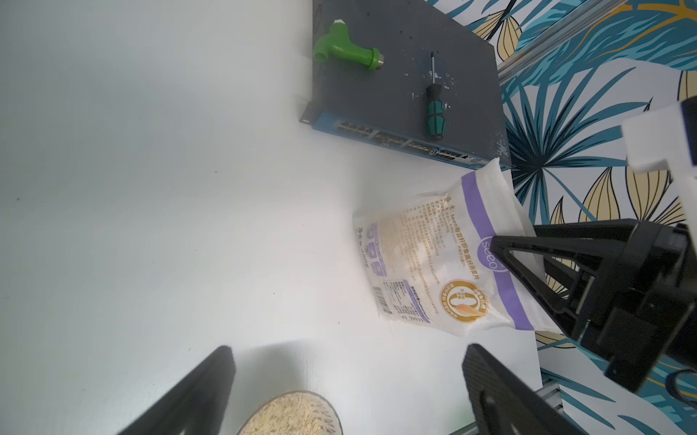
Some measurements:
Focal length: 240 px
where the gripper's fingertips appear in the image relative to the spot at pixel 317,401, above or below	above
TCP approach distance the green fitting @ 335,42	0.33m
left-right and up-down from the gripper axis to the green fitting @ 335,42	left by 0.02m, then up by 0.14m
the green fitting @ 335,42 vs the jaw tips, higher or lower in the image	higher
